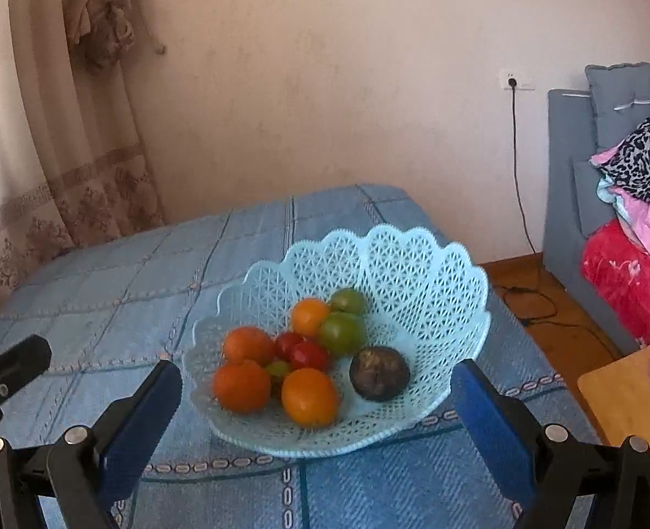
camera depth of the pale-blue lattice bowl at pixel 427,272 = 10.4 in
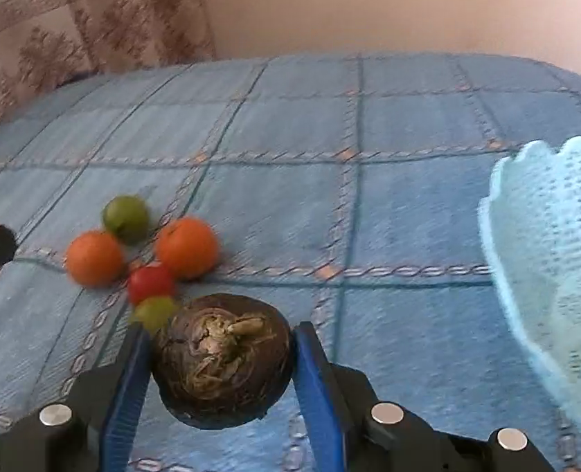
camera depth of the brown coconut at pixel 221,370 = 4.1 in
